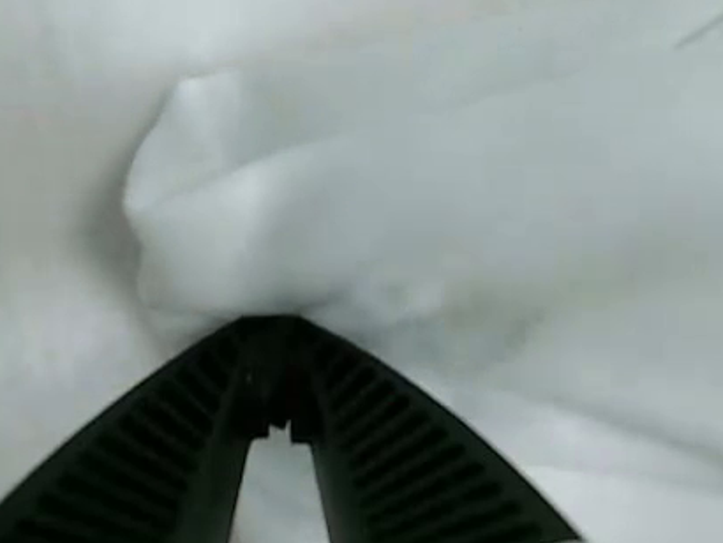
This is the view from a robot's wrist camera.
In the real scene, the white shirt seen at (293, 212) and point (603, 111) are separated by 2.1 inches, point to point.
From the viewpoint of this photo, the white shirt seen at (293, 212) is 5.0 inches away.
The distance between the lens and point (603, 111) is 5.1 inches.
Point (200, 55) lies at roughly 4.7 inches from the camera.
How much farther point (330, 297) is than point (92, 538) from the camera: 1.9 inches.
